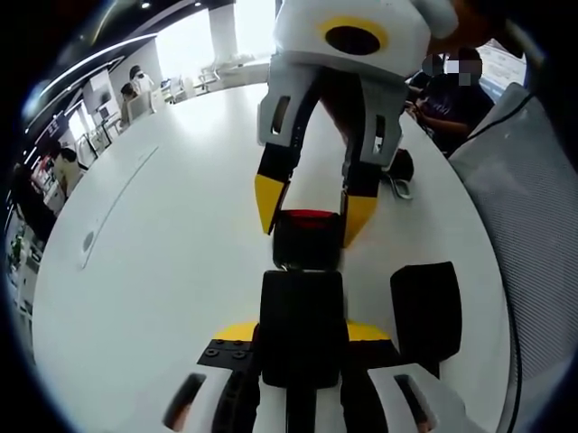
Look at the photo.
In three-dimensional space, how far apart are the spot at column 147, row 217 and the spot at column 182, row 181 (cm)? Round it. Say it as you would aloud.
Seven centimetres.
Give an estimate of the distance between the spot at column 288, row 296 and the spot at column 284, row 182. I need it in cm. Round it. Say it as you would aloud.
Seven centimetres.
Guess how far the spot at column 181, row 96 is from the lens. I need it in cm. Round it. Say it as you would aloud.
Two hundred forty centimetres.
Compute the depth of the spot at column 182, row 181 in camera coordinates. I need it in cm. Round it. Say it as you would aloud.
Twenty-one centimetres.
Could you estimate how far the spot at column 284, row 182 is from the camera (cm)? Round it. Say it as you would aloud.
Thirteen centimetres.
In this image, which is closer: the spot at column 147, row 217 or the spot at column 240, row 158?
The spot at column 147, row 217.
